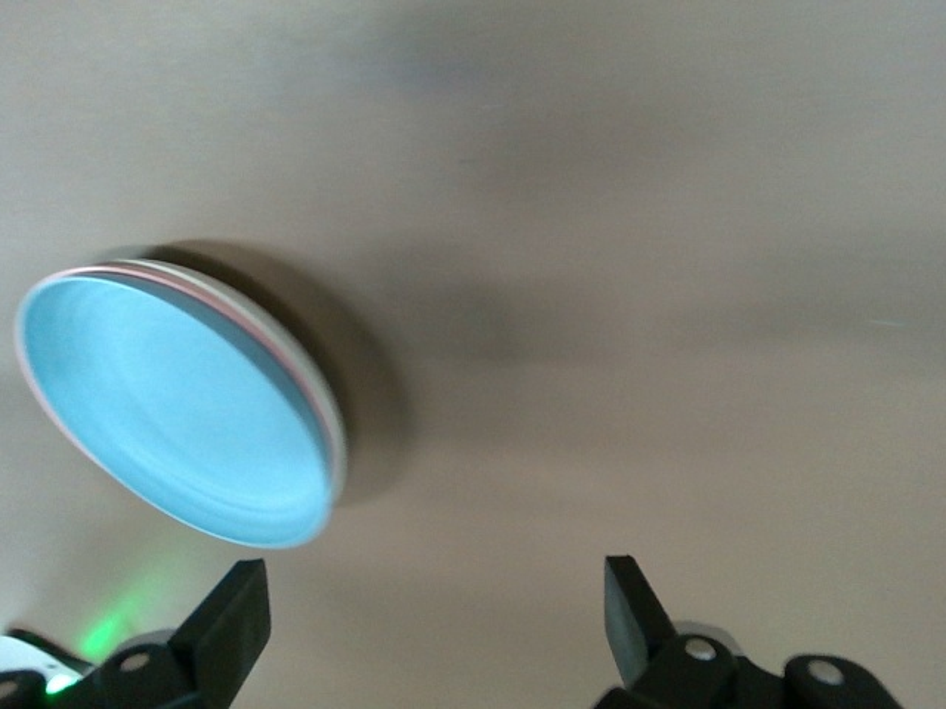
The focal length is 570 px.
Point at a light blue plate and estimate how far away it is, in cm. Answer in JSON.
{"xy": [175, 399], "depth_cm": 34.9}
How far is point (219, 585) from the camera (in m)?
0.132
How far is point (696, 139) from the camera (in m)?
0.204
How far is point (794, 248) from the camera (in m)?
0.213
